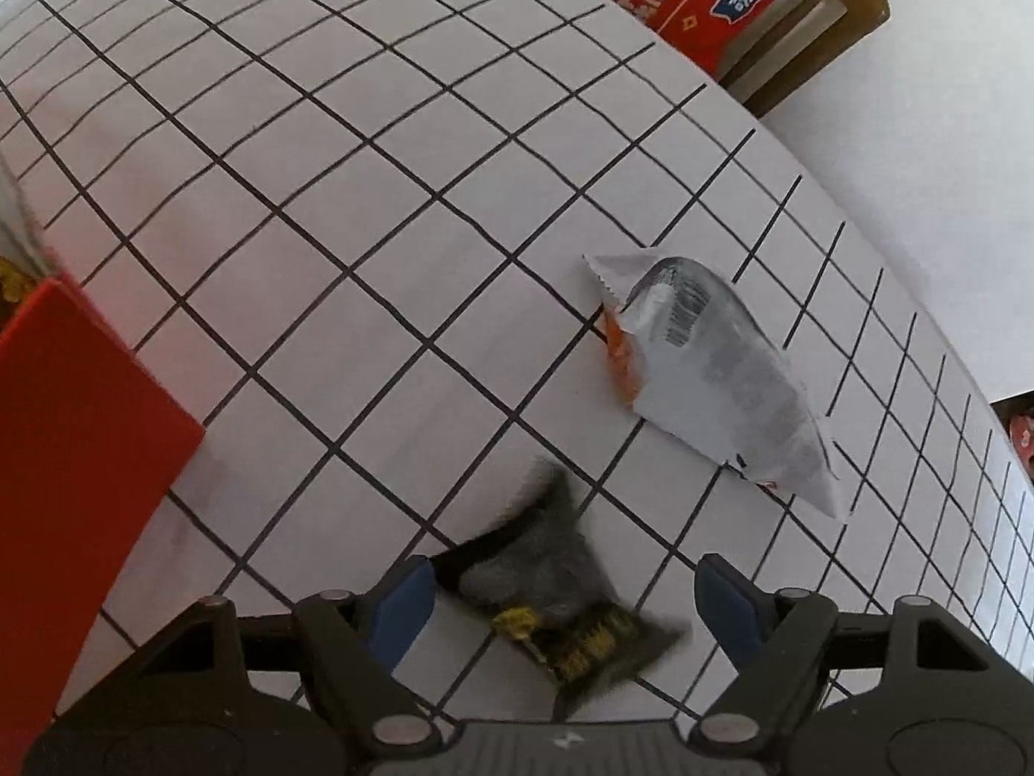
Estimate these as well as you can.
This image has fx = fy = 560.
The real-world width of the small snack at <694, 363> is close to 5.2 cm.
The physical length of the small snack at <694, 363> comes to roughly 11.8 cm.
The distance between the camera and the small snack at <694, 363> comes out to 19.7 cm.
